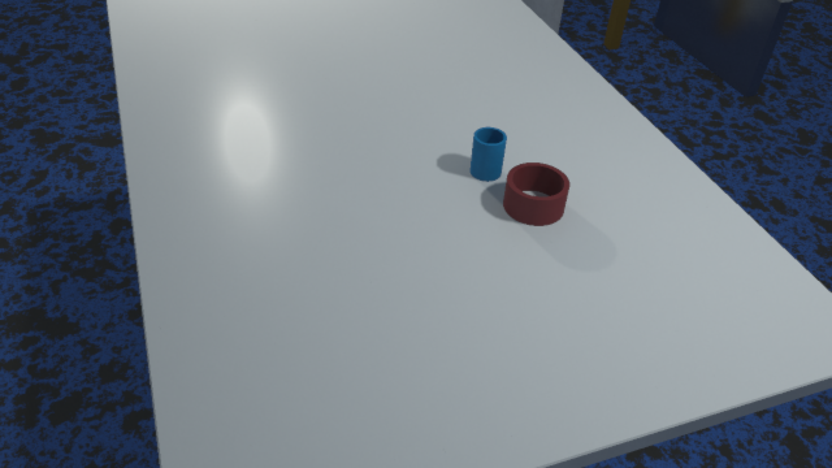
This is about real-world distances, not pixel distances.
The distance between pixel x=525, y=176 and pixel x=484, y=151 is 2.9 in.
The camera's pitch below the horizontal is 41°.
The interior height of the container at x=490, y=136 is 2.5 in.
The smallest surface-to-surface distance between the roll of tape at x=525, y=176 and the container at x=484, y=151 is 1.4 in.
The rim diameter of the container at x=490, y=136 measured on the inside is 1.7 in.
